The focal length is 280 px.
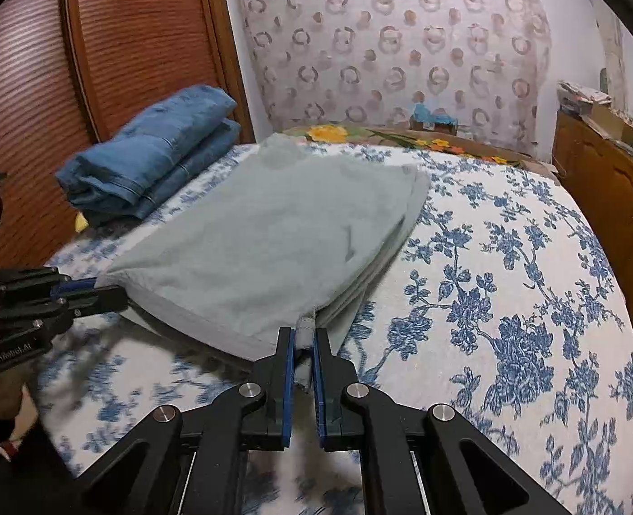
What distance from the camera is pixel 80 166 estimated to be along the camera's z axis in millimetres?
293

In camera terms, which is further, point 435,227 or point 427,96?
point 427,96

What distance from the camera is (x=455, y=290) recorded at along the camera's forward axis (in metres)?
0.191

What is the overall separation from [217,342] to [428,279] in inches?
5.88

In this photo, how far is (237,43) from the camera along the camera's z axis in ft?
5.979

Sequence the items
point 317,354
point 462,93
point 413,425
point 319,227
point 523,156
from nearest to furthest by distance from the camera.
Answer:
point 413,425 < point 317,354 < point 319,227 < point 523,156 < point 462,93

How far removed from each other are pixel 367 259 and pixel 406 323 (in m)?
0.051

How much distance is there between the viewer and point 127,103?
0.671 m

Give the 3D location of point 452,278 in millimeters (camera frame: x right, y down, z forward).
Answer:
(102, 14, 200)

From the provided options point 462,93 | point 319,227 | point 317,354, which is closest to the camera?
point 317,354

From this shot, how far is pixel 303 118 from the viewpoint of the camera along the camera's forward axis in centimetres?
212.7

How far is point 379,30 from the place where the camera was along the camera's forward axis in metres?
1.508

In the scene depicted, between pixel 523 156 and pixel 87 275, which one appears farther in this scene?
pixel 523 156

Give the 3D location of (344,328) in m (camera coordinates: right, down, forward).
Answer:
(0.018, 0.044, 0.177)

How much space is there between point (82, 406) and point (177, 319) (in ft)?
0.366

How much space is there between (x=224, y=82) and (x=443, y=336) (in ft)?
4.455

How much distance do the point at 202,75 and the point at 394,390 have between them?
4.233ft

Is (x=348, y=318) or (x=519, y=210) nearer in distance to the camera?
(x=348, y=318)

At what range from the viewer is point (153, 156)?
32.6 centimetres

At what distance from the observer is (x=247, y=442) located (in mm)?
66

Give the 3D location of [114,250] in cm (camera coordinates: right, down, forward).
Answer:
(-25.0, -1.2, 29.8)

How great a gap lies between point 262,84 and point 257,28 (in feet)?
1.644

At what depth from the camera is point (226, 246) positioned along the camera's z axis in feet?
0.733
